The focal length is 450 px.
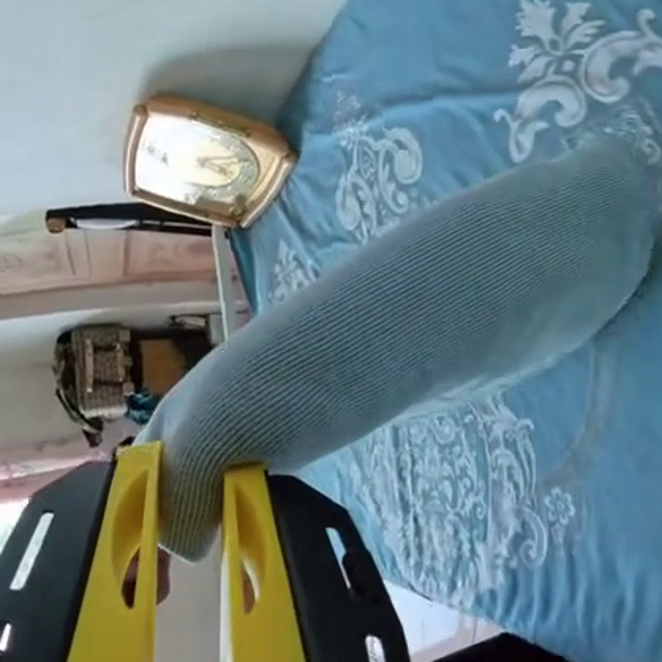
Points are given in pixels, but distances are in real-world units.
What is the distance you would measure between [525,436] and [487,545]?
6.65 inches

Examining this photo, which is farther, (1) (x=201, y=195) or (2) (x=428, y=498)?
(1) (x=201, y=195)

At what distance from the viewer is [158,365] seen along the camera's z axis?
2.72m

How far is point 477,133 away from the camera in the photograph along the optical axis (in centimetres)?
56.9

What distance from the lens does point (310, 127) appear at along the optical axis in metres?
0.95

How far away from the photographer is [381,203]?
2.549 ft

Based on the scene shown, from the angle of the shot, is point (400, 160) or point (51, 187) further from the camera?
point (51, 187)

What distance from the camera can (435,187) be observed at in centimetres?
65.1

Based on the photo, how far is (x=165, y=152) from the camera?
94.0cm

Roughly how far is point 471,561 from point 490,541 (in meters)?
0.05

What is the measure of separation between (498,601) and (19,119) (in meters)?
1.19

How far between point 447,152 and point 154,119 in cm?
54.6

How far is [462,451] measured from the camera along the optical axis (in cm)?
60.8

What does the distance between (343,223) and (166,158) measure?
1.409ft

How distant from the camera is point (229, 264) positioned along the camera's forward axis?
1.38 m

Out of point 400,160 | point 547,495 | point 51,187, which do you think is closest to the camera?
point 547,495

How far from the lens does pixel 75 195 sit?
110.6 cm

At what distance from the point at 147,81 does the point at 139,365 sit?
2.19 metres

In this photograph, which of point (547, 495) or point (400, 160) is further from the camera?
point (400, 160)

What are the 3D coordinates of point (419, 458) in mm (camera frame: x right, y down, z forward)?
(144, 190, 689)

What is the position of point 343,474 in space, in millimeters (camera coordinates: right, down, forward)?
(33, 288, 897)

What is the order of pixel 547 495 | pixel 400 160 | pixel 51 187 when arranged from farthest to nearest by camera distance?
pixel 51 187 > pixel 400 160 > pixel 547 495

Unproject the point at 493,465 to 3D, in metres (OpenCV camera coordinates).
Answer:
(0.218, 0.158, 0.561)
